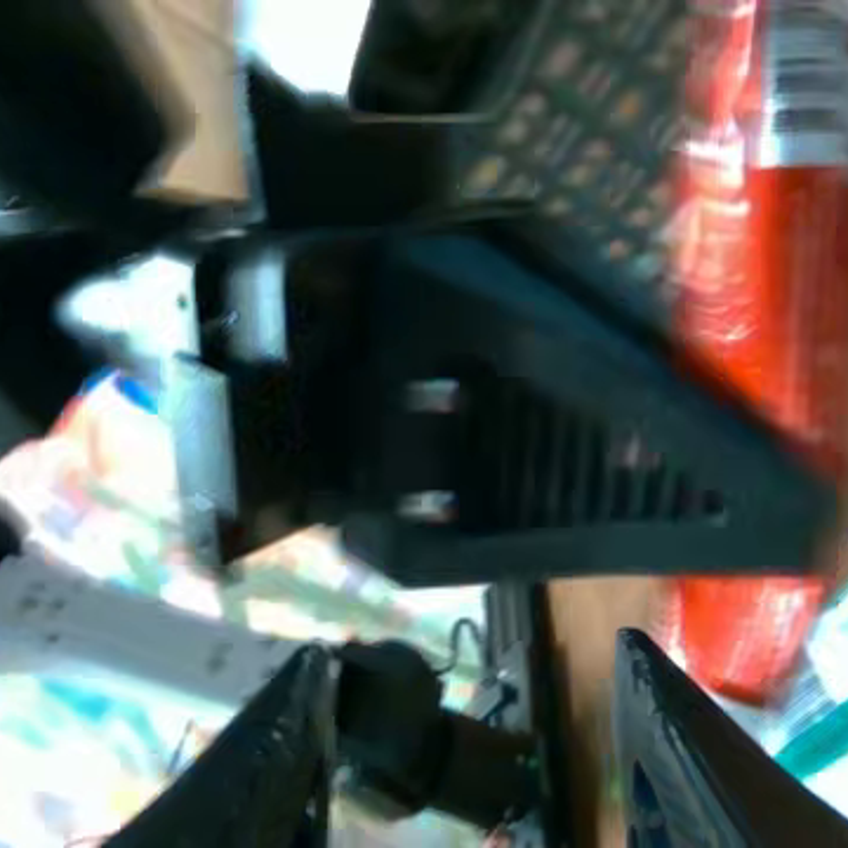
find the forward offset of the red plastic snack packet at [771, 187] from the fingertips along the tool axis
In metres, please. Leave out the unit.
0.034
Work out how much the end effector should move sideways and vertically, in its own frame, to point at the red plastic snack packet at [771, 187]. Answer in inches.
right: 1.7, then up: 2.3
